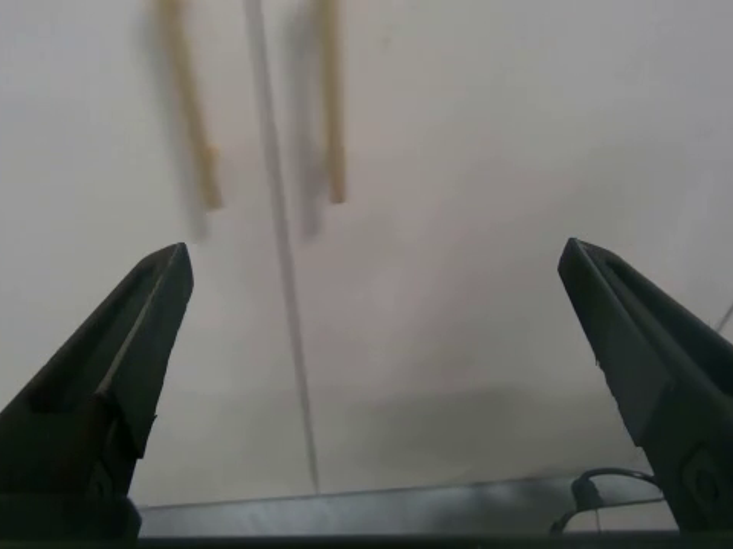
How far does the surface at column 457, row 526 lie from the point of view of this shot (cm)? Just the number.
72.4
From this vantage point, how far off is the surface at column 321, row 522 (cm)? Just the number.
72.2
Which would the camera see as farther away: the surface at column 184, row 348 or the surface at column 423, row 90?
surface at column 184, row 348
